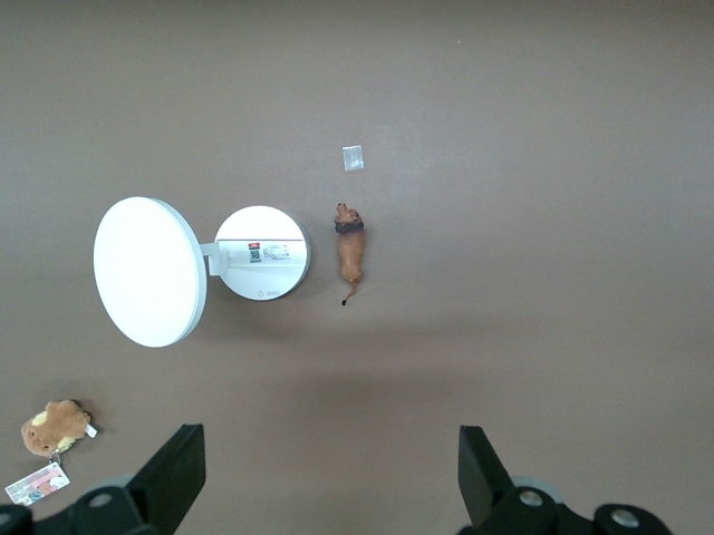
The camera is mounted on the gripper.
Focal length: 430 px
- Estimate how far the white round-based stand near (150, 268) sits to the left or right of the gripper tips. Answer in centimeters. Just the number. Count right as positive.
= -15.0
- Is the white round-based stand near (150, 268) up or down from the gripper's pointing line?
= up
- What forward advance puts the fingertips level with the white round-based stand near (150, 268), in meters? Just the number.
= 0.168
